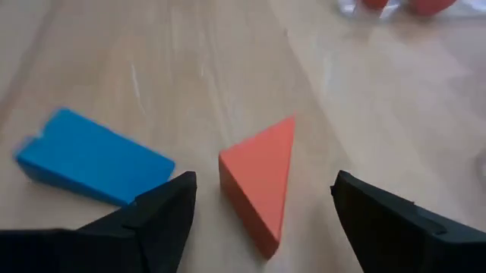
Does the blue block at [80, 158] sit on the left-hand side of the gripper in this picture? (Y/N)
Y.
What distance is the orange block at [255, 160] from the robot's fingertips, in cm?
1.3 centimeters.
